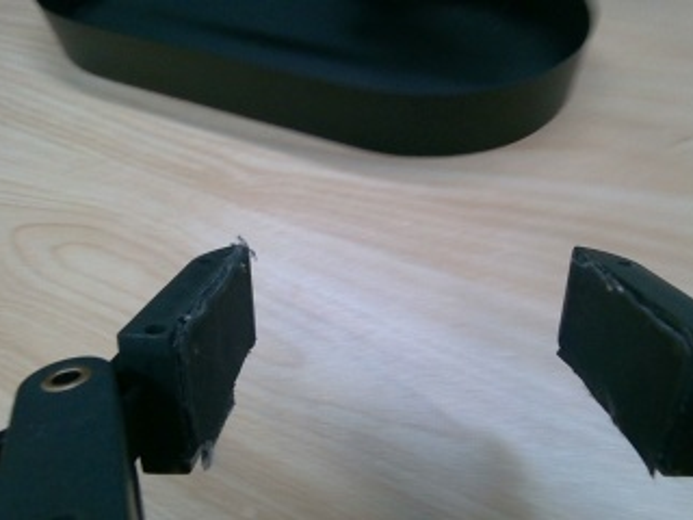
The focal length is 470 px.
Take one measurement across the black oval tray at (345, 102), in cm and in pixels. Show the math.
Actual size: about 21.8 cm
Edge pixels: (109, 78), (572, 78)
Apparent size = 572 - 109 = 463 px
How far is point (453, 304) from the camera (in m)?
0.15
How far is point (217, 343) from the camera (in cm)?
8.1
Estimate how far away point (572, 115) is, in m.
0.21
